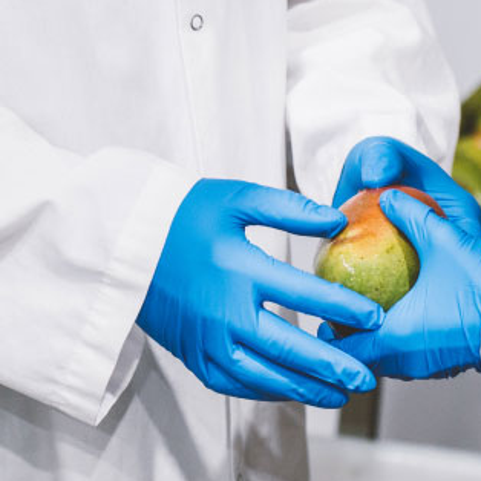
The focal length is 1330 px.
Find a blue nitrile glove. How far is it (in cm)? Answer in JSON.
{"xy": [239, 290], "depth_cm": 95.9}
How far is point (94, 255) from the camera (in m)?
0.936
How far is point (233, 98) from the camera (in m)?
1.087
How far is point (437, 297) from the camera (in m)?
0.979
